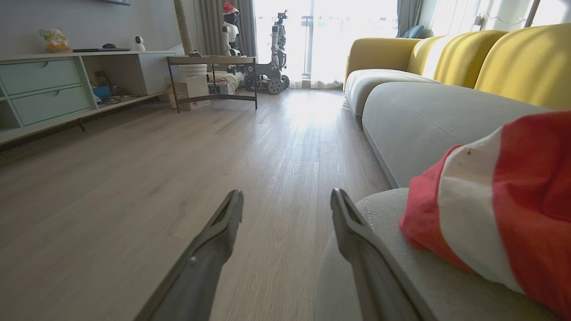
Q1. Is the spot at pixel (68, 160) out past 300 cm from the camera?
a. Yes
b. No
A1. b. No

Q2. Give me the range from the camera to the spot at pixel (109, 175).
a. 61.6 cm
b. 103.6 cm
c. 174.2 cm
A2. b. 103.6 cm

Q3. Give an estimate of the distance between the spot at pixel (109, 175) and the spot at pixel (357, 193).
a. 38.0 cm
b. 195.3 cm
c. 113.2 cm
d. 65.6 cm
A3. c. 113.2 cm

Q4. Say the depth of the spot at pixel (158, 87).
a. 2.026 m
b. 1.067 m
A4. a. 2.026 m

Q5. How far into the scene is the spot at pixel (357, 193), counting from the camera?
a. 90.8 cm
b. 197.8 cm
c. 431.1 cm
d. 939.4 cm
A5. a. 90.8 cm

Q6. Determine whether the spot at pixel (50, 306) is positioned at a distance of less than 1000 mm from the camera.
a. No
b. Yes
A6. b. Yes

